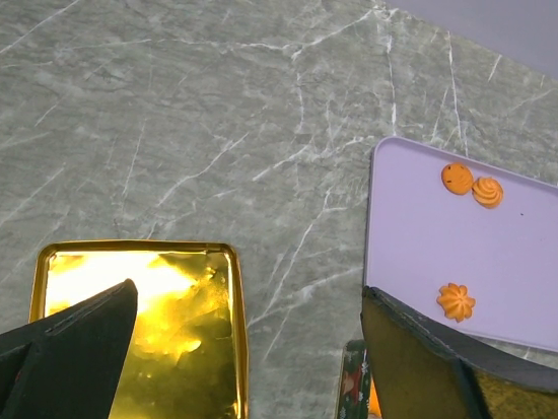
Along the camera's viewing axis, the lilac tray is 19 inches out.
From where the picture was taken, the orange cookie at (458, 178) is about 19 inches away.
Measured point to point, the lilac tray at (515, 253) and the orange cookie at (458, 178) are 5 inches apart.
